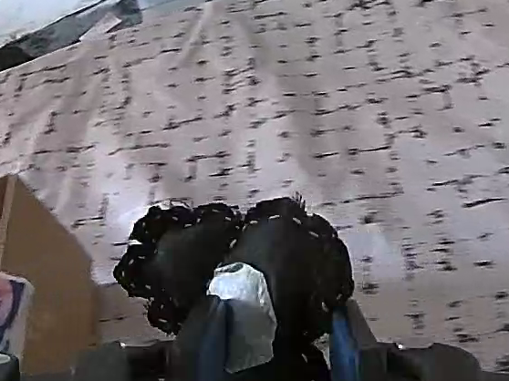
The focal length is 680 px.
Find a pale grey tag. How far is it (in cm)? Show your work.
Position in the image: (243, 305)
Edges: (230, 264), (258, 365)
Apparent size = √((258 − 230)² + (365 − 264)²) = 105 px
Actual size ≈ 2.2 cm
Distance = focal length × actual size ÷ apparent size = 680 × 2.2 ÷ 105 = 14.2 cm
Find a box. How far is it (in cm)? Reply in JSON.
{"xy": [24, 241], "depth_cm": 31.3}
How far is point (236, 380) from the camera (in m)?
0.138
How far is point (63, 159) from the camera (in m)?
0.500
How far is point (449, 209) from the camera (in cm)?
36.9
